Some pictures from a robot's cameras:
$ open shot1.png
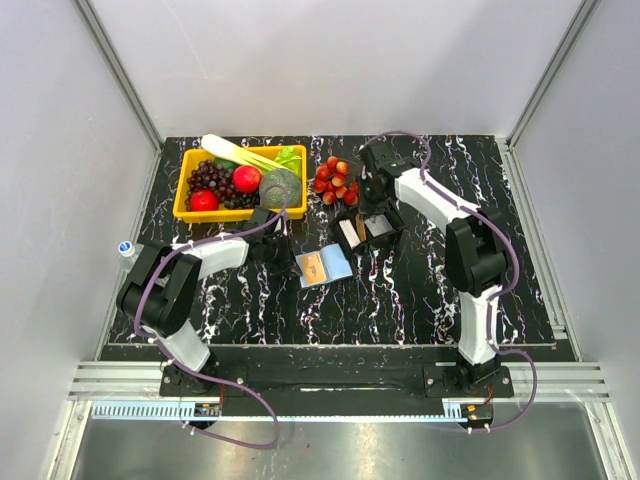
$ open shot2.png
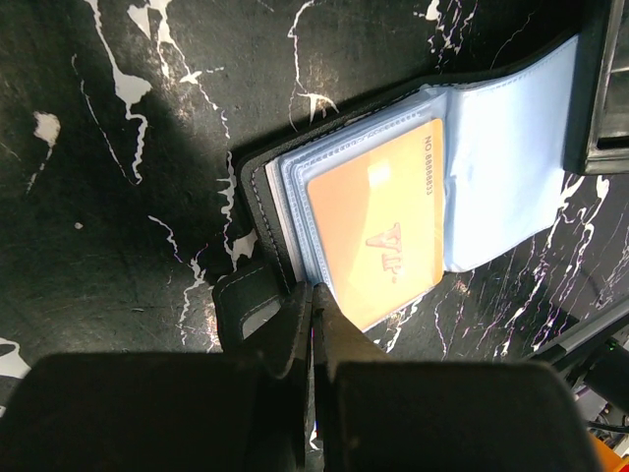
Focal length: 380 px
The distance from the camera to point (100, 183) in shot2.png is 4 inches.
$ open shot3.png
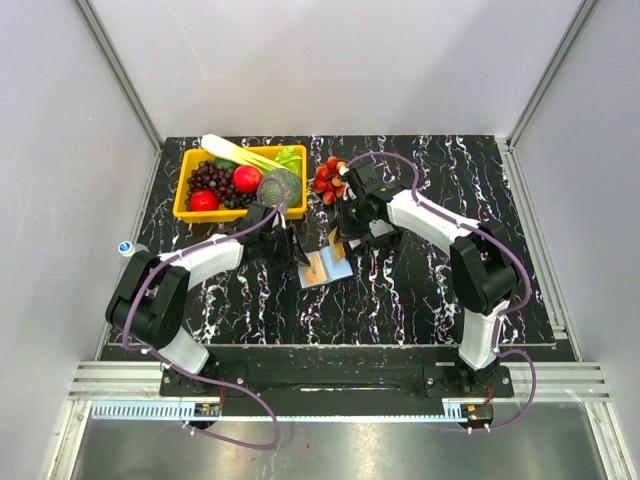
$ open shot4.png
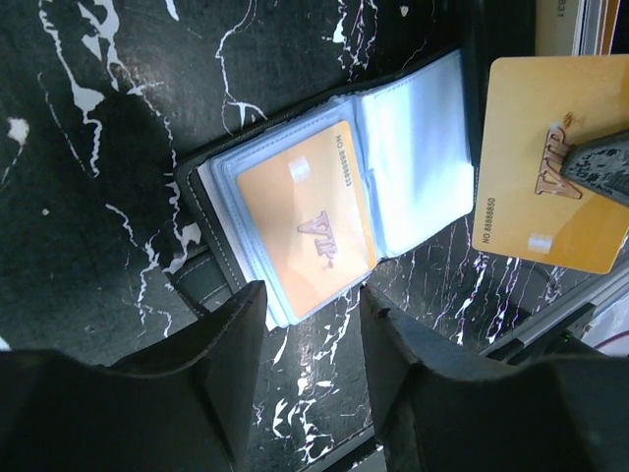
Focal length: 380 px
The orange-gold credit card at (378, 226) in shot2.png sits 6 inches from the camera.
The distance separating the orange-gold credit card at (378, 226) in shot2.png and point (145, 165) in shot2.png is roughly 3 inches.
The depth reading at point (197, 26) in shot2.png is 4 inches.
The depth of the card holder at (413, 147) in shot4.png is 7 inches.
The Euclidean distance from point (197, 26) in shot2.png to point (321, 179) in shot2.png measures 2 inches.
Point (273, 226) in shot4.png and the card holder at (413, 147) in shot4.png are 3 inches apart.
